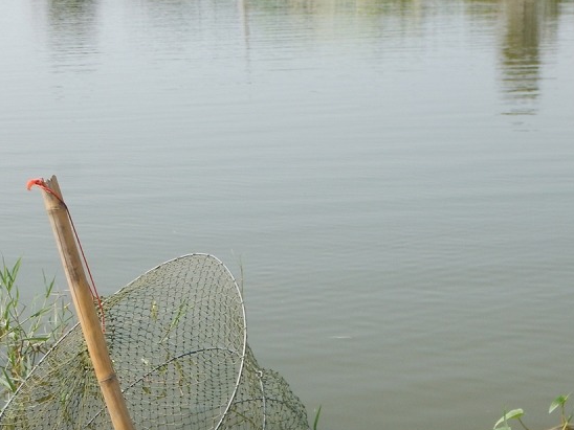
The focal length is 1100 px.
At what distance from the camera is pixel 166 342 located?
16.5 feet

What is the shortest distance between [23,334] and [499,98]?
27.7 ft

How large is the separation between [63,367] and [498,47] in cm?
1383

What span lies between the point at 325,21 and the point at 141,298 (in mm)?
17861

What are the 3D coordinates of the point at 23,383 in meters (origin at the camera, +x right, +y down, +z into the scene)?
(-1.03, 0.66, 4.35)

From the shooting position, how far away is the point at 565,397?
442cm

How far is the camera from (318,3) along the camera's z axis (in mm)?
26730

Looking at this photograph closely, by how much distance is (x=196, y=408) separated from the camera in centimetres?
495

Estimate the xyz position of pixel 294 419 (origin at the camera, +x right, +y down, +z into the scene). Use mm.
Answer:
(32, 844, 4505)

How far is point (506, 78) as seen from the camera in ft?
46.8

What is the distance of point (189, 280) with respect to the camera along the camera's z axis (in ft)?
16.3

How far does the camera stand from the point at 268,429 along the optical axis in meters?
4.56

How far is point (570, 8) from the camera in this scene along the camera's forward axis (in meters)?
23.3

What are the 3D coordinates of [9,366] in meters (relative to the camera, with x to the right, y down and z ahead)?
(-1.33, 0.73, 5.35)

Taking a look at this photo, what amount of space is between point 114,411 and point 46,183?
2.55ft

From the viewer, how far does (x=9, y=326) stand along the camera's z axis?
222 inches

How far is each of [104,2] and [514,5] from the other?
35.0ft
